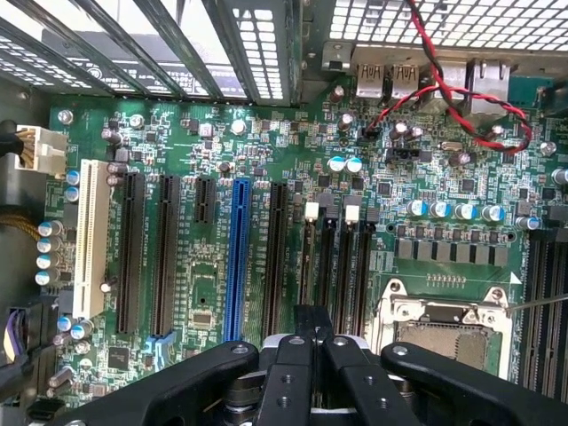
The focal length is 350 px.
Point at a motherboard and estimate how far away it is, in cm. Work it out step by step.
Position in the image: (209, 217)
Opposite edges: (57, 251), (550, 222)
Size in pixels = √((550 − 57)² + (251 − 222)²) = 494 px
True size ≈ 27.9 cm
Distance = focal length × true size / size in pixels = 350 × 27.9 / 494 = 19.8 cm
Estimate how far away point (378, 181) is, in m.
0.20
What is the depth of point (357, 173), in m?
0.20
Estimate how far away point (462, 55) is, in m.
0.16
